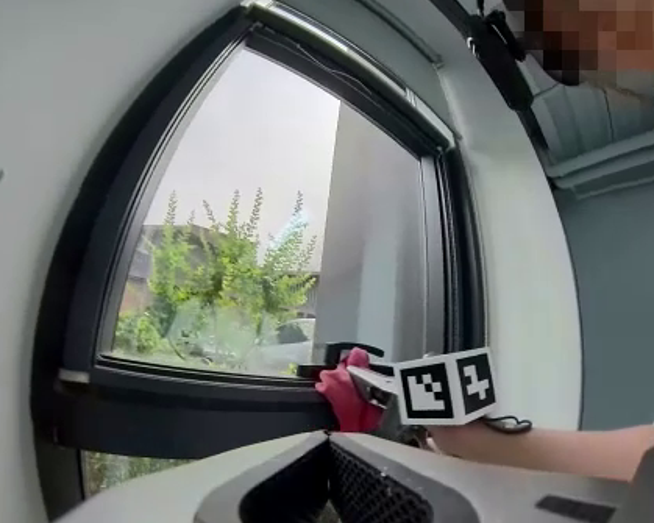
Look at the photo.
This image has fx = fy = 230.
Q1. Locate the cloth and estimate the distance from the camera (cm).
A1. (344, 394), 28.8 cm

Q2. Estimate the distance that separates the spot at (539, 373) and the spot at (248, 108).
A2. 84.8 cm

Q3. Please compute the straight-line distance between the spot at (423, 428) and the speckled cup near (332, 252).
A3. speckled cup not visible

